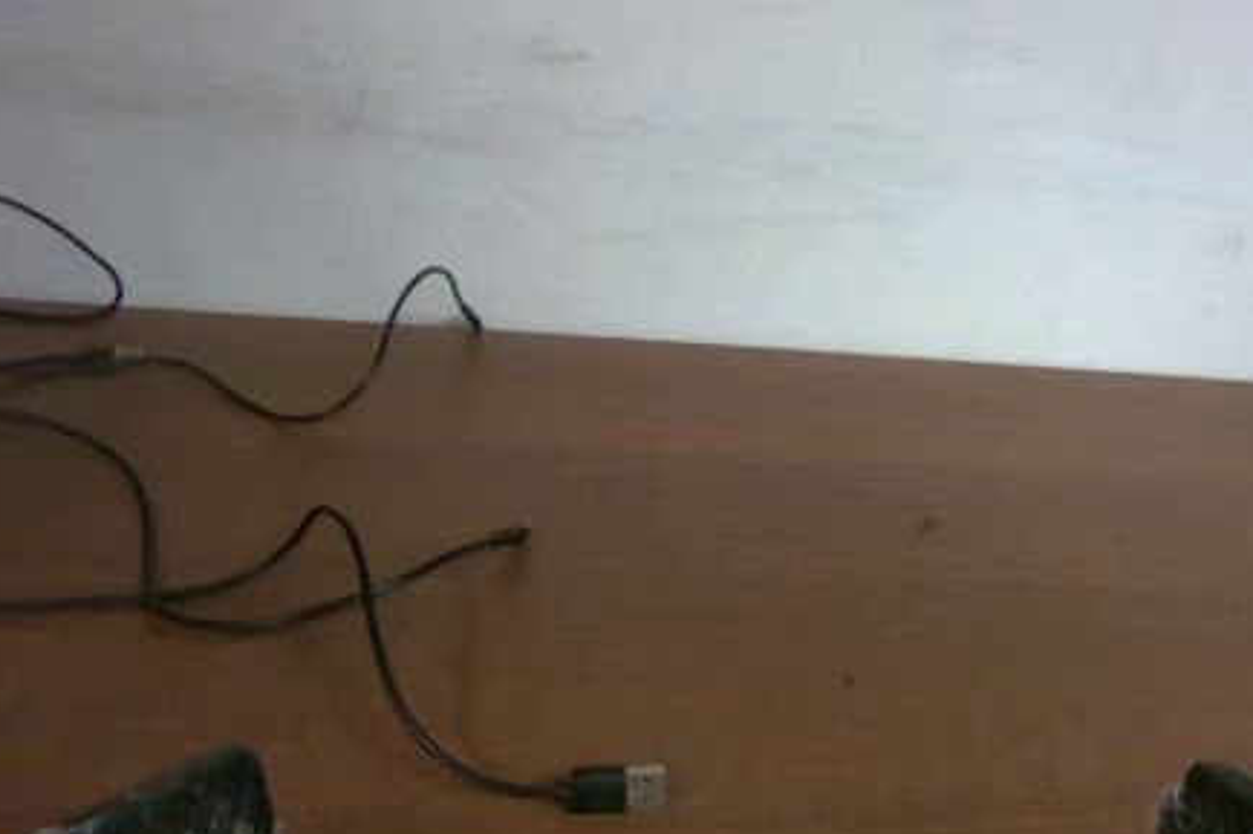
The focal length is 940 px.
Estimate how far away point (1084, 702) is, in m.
0.365
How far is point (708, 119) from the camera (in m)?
0.560
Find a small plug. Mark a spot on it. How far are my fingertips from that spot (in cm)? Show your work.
Where the fingertips would meet: pixel (731, 804), depth: about 9.5 cm
Small plug: pixel (607, 789), depth: about 29.8 cm
Ahead = object depth - fingertip depth = 29.8 - 9.5 = 20.3 cm
Right of the fingertips: about -4.1 cm
Down from the fingertips: about 6.7 cm
Distance = sqrt(ahead^2 + right^2 + down^2) = sqrt(20.3^2 + (-4.1)^2 + 6.7^2) = 21.8 cm
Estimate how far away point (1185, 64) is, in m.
0.561
